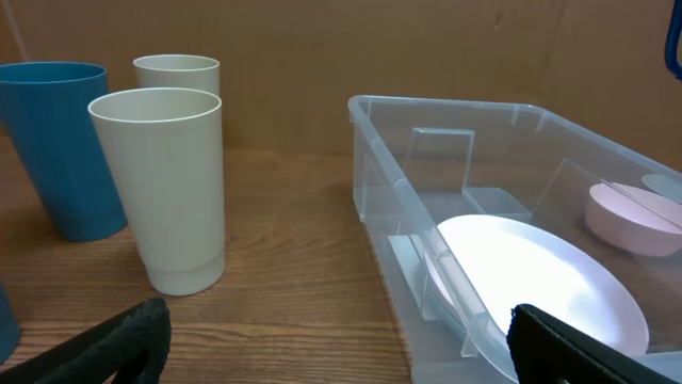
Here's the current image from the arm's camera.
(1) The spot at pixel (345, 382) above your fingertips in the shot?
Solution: Nope.
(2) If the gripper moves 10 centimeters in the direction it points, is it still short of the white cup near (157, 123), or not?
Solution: yep
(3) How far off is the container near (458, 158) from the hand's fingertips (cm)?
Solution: It's 43.9 centimeters.
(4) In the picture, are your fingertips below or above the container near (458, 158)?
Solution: In the picture, the fingertips are below the container near (458, 158).
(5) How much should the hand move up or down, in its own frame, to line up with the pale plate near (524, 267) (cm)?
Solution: The gripper's vertical error to the pale plate near (524, 267), expressed in its own frame, is 15.0 centimeters down.
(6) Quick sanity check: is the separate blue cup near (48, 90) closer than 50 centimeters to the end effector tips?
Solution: yep
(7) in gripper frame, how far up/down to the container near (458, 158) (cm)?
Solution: For the arm to point straight at the container near (458, 158), its up/down shift in the end effector's frame is 10.0 centimeters down.
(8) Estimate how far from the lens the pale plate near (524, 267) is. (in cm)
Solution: I'd say 35.0 centimeters.
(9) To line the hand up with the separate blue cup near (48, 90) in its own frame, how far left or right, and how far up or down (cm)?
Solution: The gripper should go 23.9 centimeters left and 2.5 centimeters up.
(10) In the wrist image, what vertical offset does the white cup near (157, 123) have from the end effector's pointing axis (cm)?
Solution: 1.5 centimeters up.
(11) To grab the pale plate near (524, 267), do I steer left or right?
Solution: Right!
